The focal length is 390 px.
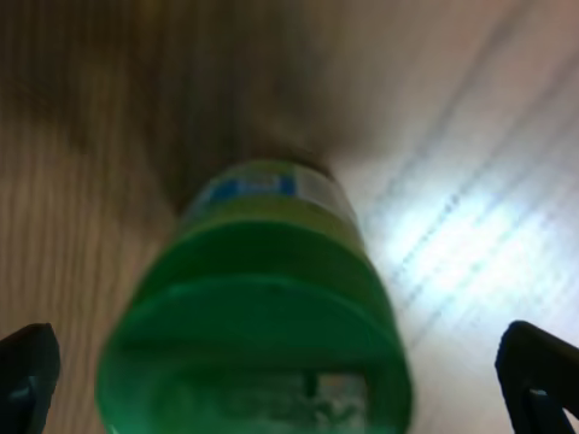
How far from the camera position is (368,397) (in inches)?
3.00

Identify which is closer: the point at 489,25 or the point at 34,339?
the point at 34,339

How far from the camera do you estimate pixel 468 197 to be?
0.148 meters

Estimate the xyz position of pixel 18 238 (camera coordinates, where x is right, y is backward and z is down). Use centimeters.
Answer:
(-11.2, -15.8, 0.9)

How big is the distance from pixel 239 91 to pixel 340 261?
0.080 metres

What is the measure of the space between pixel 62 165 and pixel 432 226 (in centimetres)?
14.4

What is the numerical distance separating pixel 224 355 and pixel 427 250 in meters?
0.108

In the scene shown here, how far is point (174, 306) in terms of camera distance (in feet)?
0.230

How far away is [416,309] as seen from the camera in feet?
0.551

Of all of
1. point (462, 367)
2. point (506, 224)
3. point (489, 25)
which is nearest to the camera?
point (489, 25)

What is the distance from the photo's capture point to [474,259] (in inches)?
6.23

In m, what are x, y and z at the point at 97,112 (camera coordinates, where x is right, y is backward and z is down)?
(-0.069, -0.138, -0.037)

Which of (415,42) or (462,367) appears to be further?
(462,367)

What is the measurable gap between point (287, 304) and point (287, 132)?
0.276 feet

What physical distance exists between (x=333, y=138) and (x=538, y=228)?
8.8 centimetres

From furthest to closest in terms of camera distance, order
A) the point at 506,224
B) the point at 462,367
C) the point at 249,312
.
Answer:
1. the point at 462,367
2. the point at 506,224
3. the point at 249,312

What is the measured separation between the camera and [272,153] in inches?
5.64

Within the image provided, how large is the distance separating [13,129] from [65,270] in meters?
0.060

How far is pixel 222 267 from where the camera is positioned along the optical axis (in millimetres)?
71

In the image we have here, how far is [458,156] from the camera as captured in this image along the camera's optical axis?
0.468ft

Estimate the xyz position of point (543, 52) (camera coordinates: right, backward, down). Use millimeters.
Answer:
(84, -129, -54)

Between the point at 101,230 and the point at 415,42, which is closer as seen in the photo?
the point at 415,42

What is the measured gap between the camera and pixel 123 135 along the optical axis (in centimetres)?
14.1
